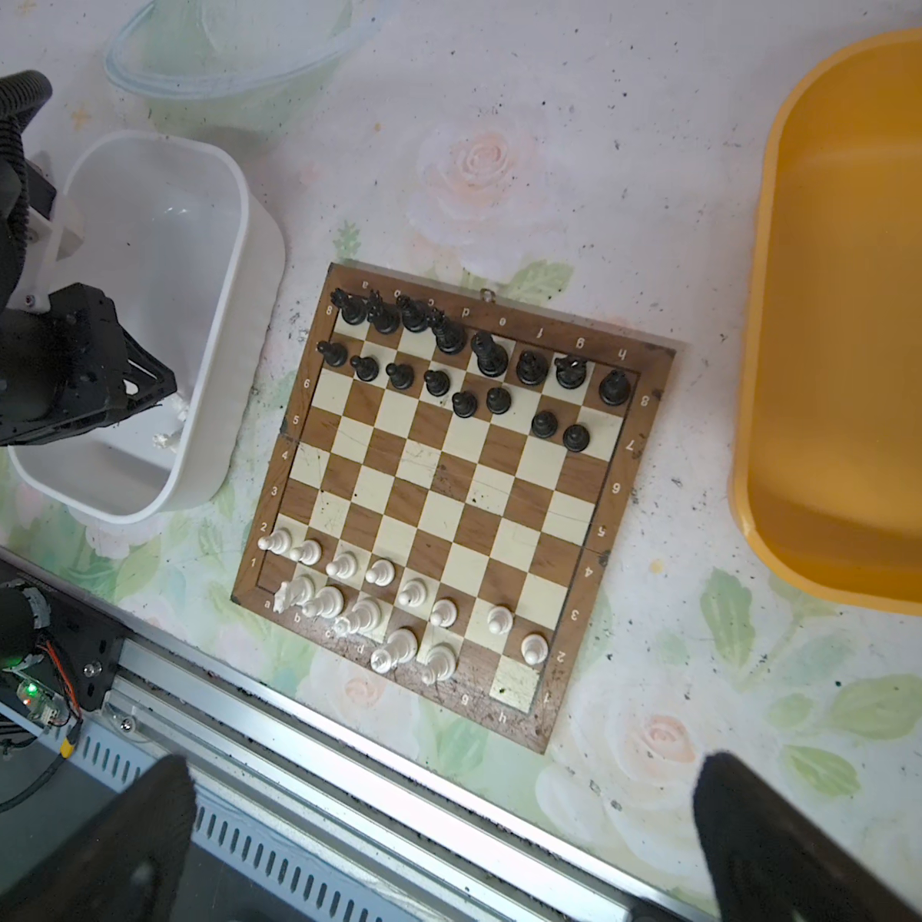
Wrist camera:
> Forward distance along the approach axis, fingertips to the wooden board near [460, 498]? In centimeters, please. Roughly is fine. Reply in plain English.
The forward offset of the wooden board near [460, 498] from the gripper's fingertips along the approach axis is 23 centimeters.
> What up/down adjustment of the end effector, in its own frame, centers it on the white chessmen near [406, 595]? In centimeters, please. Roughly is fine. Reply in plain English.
The gripper's vertical error to the white chessmen near [406, 595], expressed in its own frame, is 11 centimeters down.
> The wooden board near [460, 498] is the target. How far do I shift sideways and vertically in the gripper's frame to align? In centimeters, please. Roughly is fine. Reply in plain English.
Aligning the claw with the wooden board near [460, 498] in the end effector's frame takes 1 centimeter right and 7 centimeters down.
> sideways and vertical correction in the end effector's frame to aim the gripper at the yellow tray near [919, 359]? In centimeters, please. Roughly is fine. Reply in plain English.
To center the yellow tray near [919, 359] on the tool axis, the gripper moves 26 centimeters right and 2 centimeters up.
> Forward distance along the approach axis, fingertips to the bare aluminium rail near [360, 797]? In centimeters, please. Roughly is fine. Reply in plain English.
The forward offset of the bare aluminium rail near [360, 797] from the gripper's fingertips along the approach axis is 17 centimeters.
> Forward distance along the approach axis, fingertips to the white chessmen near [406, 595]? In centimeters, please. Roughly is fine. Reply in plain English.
The forward offset of the white chessmen near [406, 595] from the gripper's fingertips along the approach axis is 20 centimeters.
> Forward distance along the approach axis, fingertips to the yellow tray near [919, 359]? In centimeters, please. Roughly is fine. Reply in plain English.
The forward offset of the yellow tray near [919, 359] from the gripper's fingertips along the approach axis is 21 centimeters.
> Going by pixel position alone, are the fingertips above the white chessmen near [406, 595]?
No.
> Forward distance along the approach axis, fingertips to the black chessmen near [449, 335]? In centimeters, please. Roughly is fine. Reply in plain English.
The forward offset of the black chessmen near [449, 335] from the gripper's fingertips along the approach axis is 27 centimeters.
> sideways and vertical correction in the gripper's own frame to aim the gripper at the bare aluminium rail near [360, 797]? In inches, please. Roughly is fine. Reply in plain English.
The sideways and vertical offset from the gripper's axis to the bare aluminium rail near [360, 797] is 2 inches left and 10 inches down.
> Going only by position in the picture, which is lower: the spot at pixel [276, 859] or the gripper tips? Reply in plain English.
The spot at pixel [276, 859] is lower in the picture.
